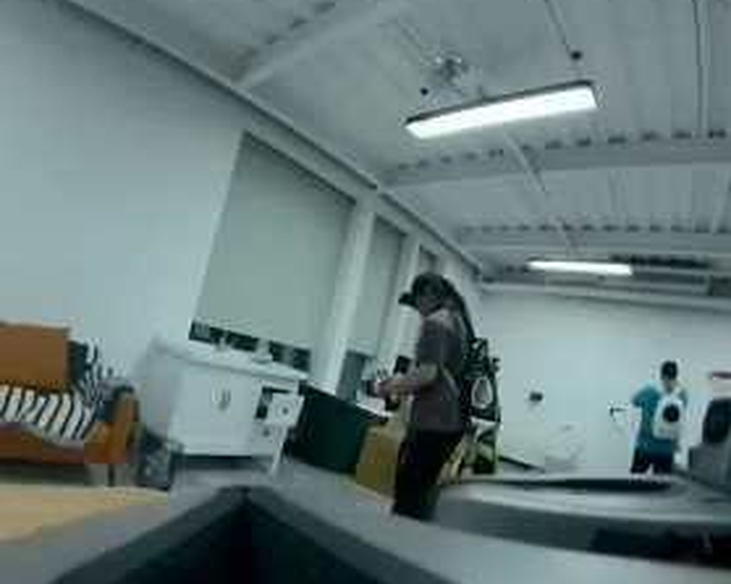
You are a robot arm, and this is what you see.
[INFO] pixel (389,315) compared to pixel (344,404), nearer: Pixel (344,404).
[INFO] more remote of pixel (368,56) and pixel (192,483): Pixel (368,56).
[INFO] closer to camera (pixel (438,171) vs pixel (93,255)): Pixel (93,255).
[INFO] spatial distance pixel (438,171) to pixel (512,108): 1.49 meters.
